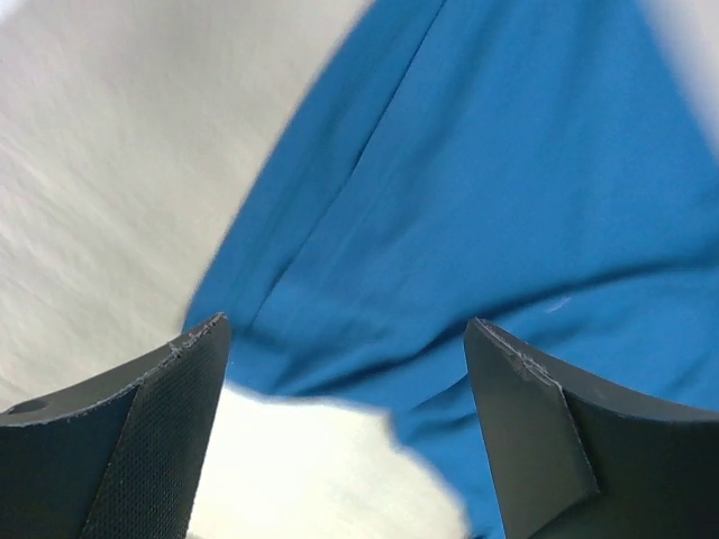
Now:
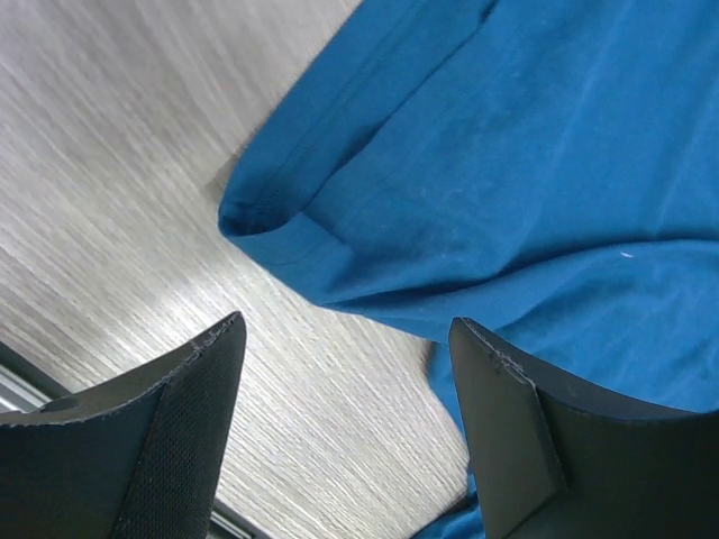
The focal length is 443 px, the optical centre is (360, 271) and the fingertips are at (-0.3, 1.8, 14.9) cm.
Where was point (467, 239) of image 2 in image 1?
[389, 326]
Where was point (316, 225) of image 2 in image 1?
[258, 342]
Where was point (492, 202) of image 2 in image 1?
[404, 292]
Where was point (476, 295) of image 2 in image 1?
[409, 369]
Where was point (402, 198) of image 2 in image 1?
[323, 306]
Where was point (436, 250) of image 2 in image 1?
[362, 340]
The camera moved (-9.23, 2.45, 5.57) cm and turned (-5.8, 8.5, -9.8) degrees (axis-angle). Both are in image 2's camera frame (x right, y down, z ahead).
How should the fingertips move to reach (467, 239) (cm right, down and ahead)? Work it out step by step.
In image 1: (389, 326)
Lens distortion: small
Corrected for the turn = (389, 326) rotated by (5.8, -8.5, 9.8) degrees = (318, 280)
Shift in x = 318 − 467 = -149 px
Pixels from centre = 318 − 360 = -42 px
Depth = (focal length × move right − pixels from centre × move ahead) ÷ shift = (443 × (-9.23) − (-42) × 5.57) ÷ (-149) = (-4088.89 − (-233.94)) ÷ (-149) = -3854.95 ÷ (-149) = 25.9 cm
Right of the camera = (x − centre x) × depth ÷ focal length = (467 − 360) × 25.9 ÷ 443 = 6.3 cm
Down from the camera = (y − centre y) × depth ÷ focal length = (239 − 271) × 25.9 ÷ 443 = -1.9 cm
From the fingertips = (right, down, depth) − fingertips = (6.3, -1.9, 25.9) − (-0.3, 1.8, 14.9) = (6.6, -3.7, 11.0) cm
Would the fingertips close on that exact spot? no
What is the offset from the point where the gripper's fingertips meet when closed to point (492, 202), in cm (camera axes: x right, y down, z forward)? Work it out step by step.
In image 1: (404, 292)
Lens distortion: small
Corrected for the turn = (404, 292) rotated by (5.8, -8.5, 9.8) degrees = (338, 249)
Shift in x = 338 − 492 = -154 px
Pixels from centre = 338 − 360 = -22 px
Depth = (focal length × move right − pixels from centre × move ahead) ÷ shift = (443 × (-9.23) − (-22) × 5.57) ÷ (-154) = (-4088.89 − (-122.54)) ÷ (-154) = -3966.35 ÷ (-154) = 25.8 cm
Right of the camera = (x − centre x) × depth ÷ focal length = (492 − 360) × 25.8 ÷ 443 = 7.7 cm
Down from the camera = (y − centre y) × depth ÷ focal length = (202 − 271) × 25.8 ÷ 443 = -4.0 cm
From the fingertips = (right, down, depth) − fingertips = (7.7, -4.0, 25.8) − (-0.3, 1.8, 14.9) = (8.0, -5.8, 10.9) cm
Would the fingertips close on that exact spot? no
